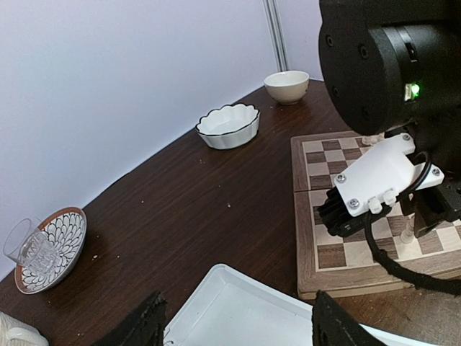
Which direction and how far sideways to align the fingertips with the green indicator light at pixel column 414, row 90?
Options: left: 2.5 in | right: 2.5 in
right: 2.5 in

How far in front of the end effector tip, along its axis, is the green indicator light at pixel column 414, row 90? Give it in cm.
1.3 cm

